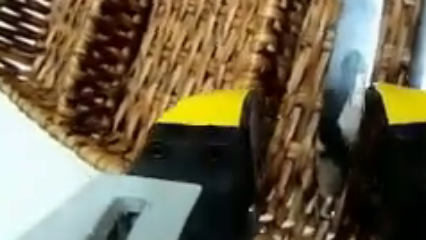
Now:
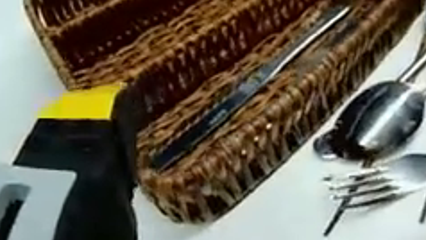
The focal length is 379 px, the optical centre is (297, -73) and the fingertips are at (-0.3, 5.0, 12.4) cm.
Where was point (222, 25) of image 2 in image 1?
out of view
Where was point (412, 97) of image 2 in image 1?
out of view
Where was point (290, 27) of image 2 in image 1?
out of view
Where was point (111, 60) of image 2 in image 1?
[143, 70]
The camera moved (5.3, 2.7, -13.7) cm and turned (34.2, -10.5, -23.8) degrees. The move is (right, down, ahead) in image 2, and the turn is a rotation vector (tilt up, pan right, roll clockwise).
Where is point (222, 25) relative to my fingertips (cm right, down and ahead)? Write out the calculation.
In image 1: out of view, so can't triangulate
Depth ≈ 25.6 cm
Right of the camera ≈ -5.2 cm
Down from the camera ≈ 6.9 cm
Offset = (right, down, depth) − fingertips = (-5.2, 6.9, 25.6) − (-0.3, 5.0, 12.4) = (-4.9, 1.9, 13.2) cm
Is that point where the fingertips would close? no
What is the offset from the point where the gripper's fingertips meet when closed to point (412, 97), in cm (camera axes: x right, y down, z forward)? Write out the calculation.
In image 1: out of view, so can't triangulate
Depth ≈ 22.2 cm
Right of the camera ≈ 7.6 cm
Down from the camera ≈ 11.1 cm
Offset = (right, down, depth) − fingertips = (7.6, 11.1, 22.2) − (-0.3, 5.0, 12.4) = (7.9, 6.1, 9.8) cm
Is that point where the fingertips would close? no
